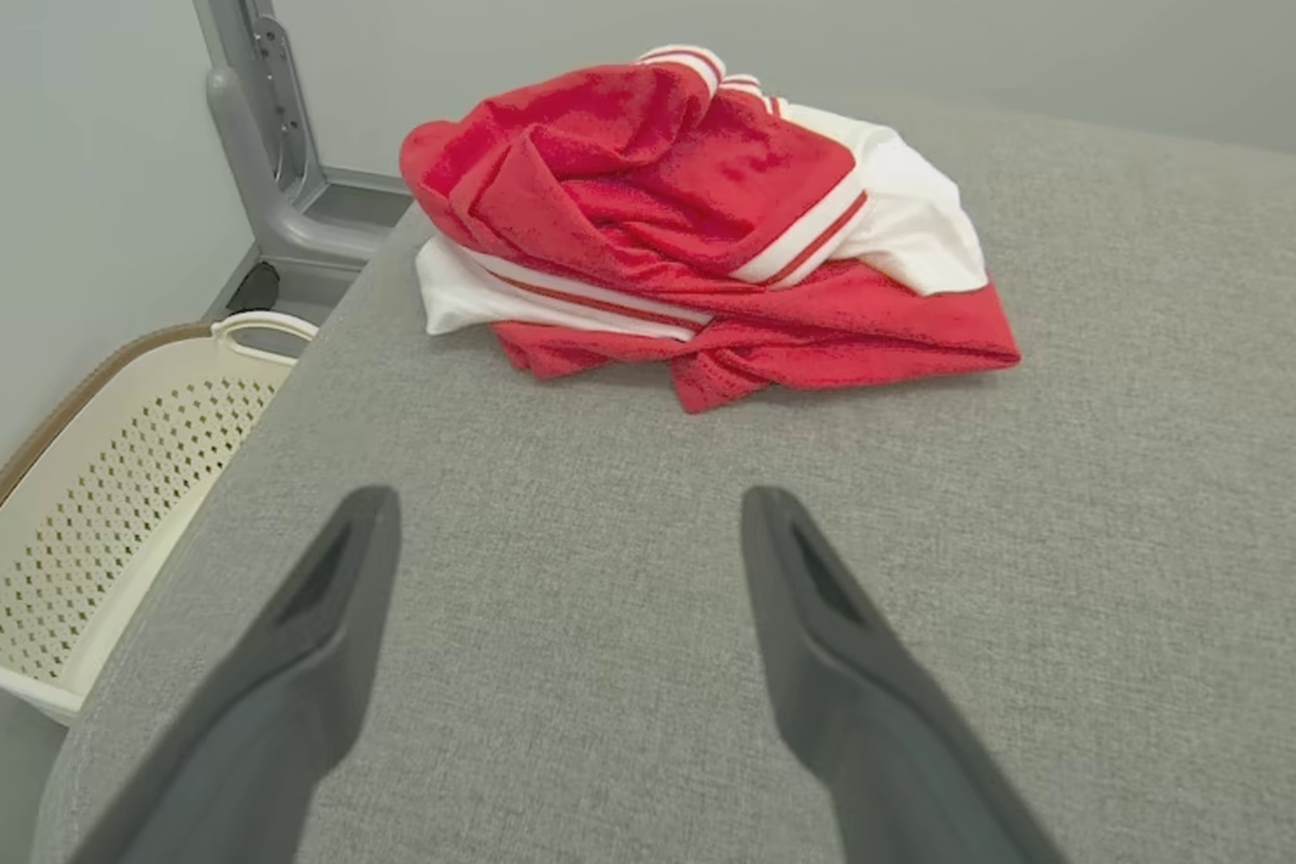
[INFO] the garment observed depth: 30.5 cm
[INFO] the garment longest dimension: 20.7 cm
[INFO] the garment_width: 12.1 cm
